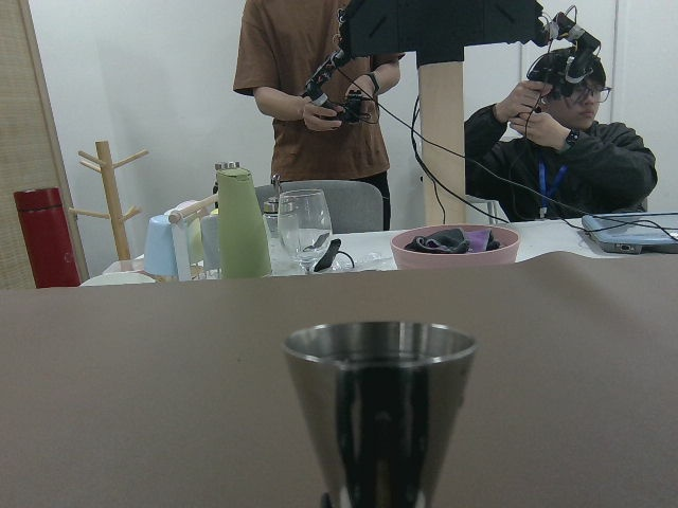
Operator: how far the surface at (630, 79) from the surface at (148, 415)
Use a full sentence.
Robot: The real-world distance between the surface at (630, 79) and the surface at (148, 415) is approximately 268.9 cm.
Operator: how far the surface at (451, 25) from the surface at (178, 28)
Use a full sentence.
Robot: The real-world distance between the surface at (451, 25) and the surface at (178, 28) is approximately 171.4 cm.
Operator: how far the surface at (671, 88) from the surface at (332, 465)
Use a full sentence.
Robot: The real-world distance between the surface at (671, 88) and the surface at (332, 465) is approximately 284.7 cm.
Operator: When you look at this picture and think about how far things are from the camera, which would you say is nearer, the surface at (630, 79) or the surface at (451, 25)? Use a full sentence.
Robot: Of the surface at (451, 25) and the surface at (630, 79), the one nearer the lens is the surface at (451, 25).
